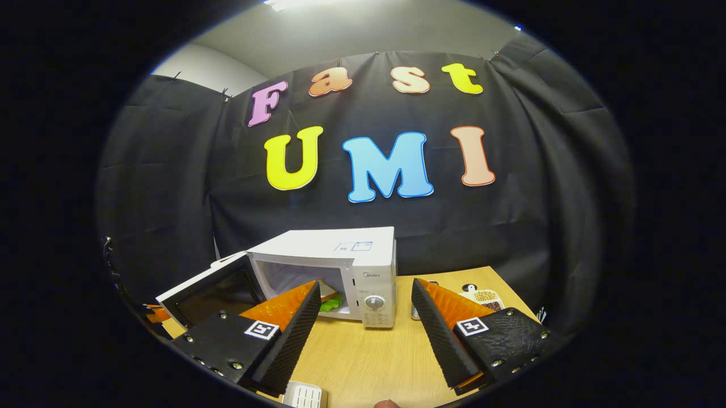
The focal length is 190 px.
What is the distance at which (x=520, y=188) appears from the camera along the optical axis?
1.936ft

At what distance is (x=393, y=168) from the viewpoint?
28.31 inches

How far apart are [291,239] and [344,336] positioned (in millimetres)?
367

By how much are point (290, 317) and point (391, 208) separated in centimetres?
66.8

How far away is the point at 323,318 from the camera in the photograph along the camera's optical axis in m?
0.42

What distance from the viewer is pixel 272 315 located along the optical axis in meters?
0.08

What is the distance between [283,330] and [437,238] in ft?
2.35

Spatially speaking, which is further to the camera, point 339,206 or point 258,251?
point 339,206

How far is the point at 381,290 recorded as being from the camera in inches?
13.70

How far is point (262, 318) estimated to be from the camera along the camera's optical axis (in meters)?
0.08

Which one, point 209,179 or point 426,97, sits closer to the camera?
point 426,97

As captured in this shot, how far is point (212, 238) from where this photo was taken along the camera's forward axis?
79.2 centimetres

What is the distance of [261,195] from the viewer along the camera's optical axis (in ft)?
2.64

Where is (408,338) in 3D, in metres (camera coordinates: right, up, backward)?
(0.103, -0.357, -0.323)

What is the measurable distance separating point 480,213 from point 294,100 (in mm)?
1107

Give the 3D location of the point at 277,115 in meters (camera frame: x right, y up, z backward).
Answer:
(-0.478, 0.571, -0.785)

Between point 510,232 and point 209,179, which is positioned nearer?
point 510,232

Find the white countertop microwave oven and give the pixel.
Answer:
(334,271)
